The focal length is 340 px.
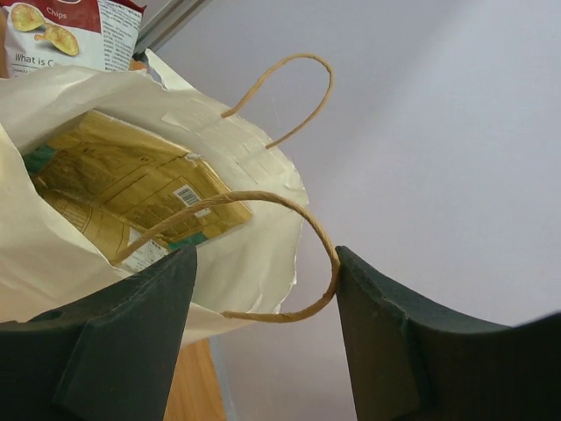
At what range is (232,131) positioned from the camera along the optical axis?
0.33 meters

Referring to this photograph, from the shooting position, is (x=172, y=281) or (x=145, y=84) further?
(x=145, y=84)

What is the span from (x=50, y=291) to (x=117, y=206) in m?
0.24

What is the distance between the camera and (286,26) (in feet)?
1.67

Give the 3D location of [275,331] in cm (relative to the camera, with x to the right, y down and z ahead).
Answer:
(-0.4, 18.5, 51.3)

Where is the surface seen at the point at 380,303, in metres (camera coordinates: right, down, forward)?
(0.025, 0.024, 0.084)

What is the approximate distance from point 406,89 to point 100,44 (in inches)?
14.78

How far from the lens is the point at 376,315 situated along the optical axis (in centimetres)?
8.7

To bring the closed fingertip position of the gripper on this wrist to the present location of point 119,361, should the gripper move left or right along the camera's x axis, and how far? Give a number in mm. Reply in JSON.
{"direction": "left", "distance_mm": 30}

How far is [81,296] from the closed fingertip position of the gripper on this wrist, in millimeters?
108

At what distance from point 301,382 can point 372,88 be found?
417mm

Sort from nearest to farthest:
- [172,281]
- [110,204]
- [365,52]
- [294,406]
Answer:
1. [172,281]
2. [110,204]
3. [365,52]
4. [294,406]

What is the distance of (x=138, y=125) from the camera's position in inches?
11.71

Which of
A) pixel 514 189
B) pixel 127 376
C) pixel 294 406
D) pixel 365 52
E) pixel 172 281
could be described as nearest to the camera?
pixel 127 376

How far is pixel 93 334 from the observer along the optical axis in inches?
2.65

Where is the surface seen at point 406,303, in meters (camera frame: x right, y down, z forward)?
(0.031, 0.023, 0.083)

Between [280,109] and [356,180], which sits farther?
[280,109]

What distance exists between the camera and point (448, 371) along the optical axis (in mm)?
53

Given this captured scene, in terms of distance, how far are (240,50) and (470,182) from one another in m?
0.40

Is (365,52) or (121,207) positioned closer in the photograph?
(121,207)

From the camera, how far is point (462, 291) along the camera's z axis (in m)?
0.38

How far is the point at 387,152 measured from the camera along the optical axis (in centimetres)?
42.6

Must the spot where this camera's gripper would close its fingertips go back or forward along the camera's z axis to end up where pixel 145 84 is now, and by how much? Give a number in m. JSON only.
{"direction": "forward", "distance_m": 0.093}

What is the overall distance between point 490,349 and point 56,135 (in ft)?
1.01

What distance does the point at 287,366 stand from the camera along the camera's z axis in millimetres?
501

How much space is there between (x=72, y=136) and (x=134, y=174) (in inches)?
3.33

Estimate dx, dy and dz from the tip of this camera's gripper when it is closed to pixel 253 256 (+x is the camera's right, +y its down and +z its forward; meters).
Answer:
(-0.020, 0.034, 0.229)
